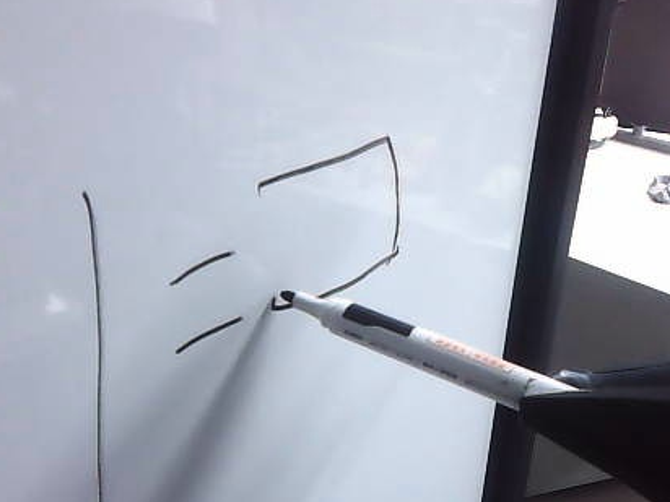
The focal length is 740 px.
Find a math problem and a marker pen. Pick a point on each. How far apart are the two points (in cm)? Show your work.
Math problem: at (100, 359), depth ~ 25.0 cm
Marker pen: at (430, 350), depth ~ 27.5 cm
Gap in the image plane ~ 11.2 cm
Depth gap = 27.5 - 25.0 = 2.5 cm
Straight-line distance = sqrt(gap in the image plane**2 + depth gap**2) = sqrt(11.2**2 + 2.5**2) = 11.5 cm
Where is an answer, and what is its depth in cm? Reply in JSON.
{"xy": [363, 148], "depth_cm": 31.2}
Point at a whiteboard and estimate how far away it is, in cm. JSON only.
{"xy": [8, 114], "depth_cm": 20.1}
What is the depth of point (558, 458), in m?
1.638
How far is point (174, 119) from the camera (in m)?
0.240
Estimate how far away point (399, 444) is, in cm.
42.0
